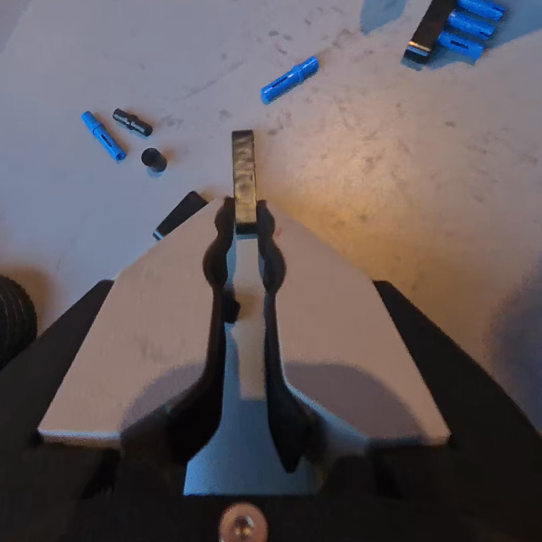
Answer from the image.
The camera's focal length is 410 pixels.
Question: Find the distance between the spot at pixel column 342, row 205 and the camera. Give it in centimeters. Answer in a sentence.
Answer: The z-distance from the camera to the spot at pixel column 342, row 205 is 15.1 centimeters.

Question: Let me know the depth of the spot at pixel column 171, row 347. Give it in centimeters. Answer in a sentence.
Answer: Seen from the camera, the spot at pixel column 171, row 347 lies at a depth of 7.9 centimeters.

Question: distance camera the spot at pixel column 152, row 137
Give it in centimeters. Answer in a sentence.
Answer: Relative to the camera, the spot at pixel column 152, row 137 sits at a depth of 16.0 centimeters.

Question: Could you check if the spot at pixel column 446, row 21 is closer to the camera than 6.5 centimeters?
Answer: no

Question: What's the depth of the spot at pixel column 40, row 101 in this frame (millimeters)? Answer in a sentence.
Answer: The spot at pixel column 40, row 101 is at a depth of 166 millimeters.

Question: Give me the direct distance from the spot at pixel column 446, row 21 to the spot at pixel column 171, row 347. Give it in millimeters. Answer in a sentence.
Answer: Going straight from the spot at pixel column 446, row 21 to the spot at pixel column 171, row 347 covers 149 millimeters.

